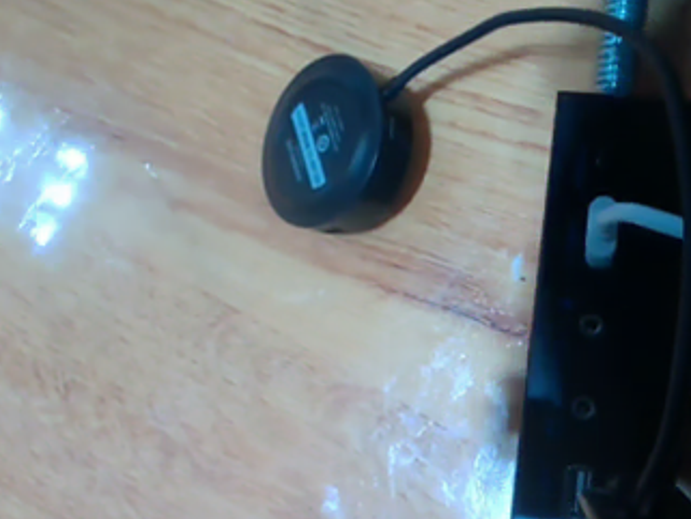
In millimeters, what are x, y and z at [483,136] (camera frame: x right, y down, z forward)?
(50, -44, 349)

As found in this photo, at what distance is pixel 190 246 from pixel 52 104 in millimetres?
79

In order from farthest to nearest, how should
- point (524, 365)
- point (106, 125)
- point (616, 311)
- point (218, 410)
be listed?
point (106, 125)
point (218, 410)
point (524, 365)
point (616, 311)

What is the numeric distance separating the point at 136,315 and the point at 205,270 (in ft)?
0.103

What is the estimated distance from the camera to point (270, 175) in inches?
13.65

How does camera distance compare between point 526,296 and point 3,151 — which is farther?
point 3,151

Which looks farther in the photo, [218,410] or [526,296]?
[218,410]

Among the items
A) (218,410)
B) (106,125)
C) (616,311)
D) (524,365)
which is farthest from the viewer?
(106,125)

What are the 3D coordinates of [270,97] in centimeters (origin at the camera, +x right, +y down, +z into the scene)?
(-2.8, -6.0, 37.3)

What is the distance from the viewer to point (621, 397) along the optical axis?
249 mm

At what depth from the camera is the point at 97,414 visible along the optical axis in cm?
37.8

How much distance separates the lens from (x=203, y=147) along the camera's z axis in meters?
0.378

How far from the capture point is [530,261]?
0.340 m

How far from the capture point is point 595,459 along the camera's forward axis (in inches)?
9.82

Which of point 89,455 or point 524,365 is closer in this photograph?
point 524,365

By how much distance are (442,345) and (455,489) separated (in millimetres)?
51

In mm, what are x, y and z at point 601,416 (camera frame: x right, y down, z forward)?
(67, 41, 250)

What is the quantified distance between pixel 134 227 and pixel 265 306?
0.197ft

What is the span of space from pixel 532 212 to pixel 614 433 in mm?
112

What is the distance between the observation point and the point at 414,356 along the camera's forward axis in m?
0.348

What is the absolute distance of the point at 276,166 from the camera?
1.132 ft

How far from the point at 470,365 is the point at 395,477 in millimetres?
48

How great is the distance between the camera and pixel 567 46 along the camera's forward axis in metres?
0.344
